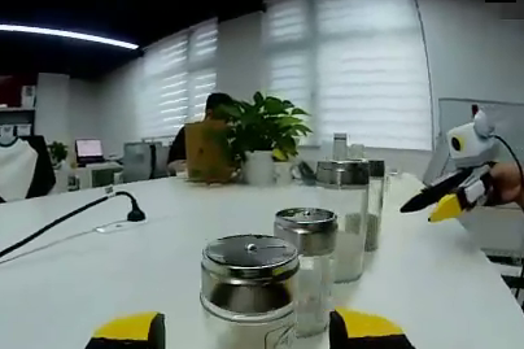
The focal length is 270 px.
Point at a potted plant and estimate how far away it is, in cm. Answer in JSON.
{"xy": [265, 126], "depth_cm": 99.0}
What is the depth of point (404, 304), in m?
0.20
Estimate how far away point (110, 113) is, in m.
4.37
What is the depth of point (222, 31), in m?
2.92
